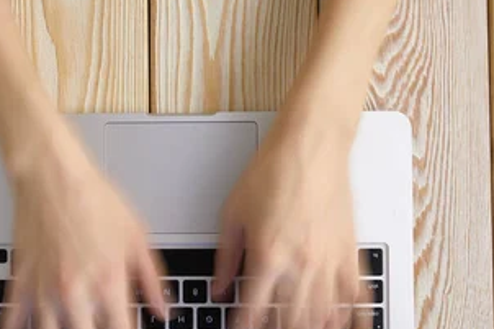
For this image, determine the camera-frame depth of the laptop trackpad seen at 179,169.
0.909 m
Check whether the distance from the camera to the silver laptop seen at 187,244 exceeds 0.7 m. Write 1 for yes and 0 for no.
1
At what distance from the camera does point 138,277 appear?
0.893 m
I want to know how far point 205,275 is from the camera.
0.896 m
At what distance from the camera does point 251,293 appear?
0.887 m
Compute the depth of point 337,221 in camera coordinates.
0.882 m
